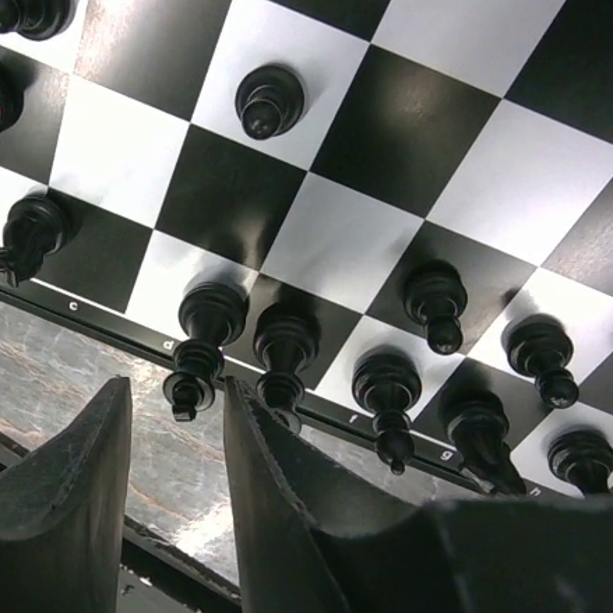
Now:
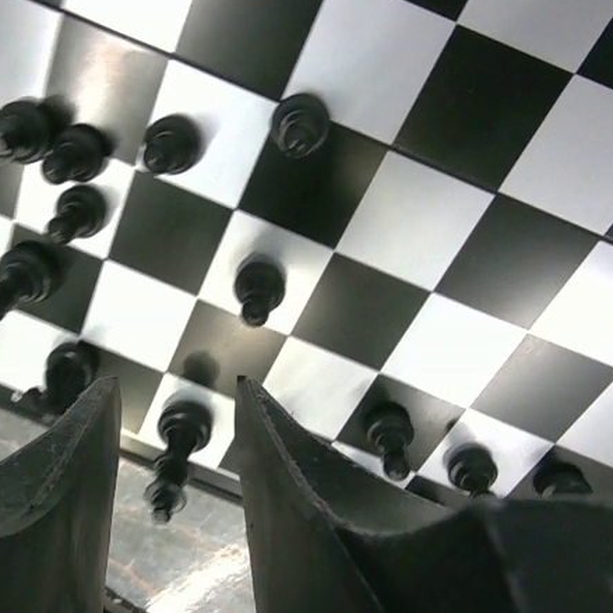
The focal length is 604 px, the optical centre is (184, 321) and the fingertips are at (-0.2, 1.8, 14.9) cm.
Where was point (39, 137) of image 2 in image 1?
out of view
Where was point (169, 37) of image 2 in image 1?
out of view
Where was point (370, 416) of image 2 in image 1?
[411, 280]
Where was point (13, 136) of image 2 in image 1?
out of view
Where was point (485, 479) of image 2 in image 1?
[557, 357]
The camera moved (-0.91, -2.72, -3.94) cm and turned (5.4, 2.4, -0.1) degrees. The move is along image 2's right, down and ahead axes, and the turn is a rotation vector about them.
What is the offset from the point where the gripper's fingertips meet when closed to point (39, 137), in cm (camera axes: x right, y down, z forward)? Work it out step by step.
In image 1: out of view, so can't triangulate
Depth: about 17.0 cm
Right of the camera = (x - centre x) * depth / focal length = (39 - 184) * 17.0 / 604 = -4.1 cm
Down from the camera = (y - centre y) * depth / focal length = (137 - 321) * 17.0 / 604 = -5.2 cm
Offset = (right, down, depth) - fingertips = (-4.1, -5.2, 17.0) - (-0.2, 1.8, 14.9) = (-3.9, -7.0, 2.1) cm
Between the fingers? no
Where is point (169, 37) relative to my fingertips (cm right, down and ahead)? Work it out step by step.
In image 1: out of view, so can't triangulate
Depth: about 15.8 cm
Right of the camera = (x - centre x) * depth / focal length = (169 - 184) * 15.8 / 604 = -0.4 cm
Down from the camera = (y - centre y) * depth / focal length = (37 - 321) * 15.8 / 604 = -7.4 cm
Offset = (right, down, depth) - fingertips = (-0.4, -7.4, 15.8) - (-0.2, 1.8, 14.9) = (-0.2, -9.2, 0.9) cm
Between the fingers? no
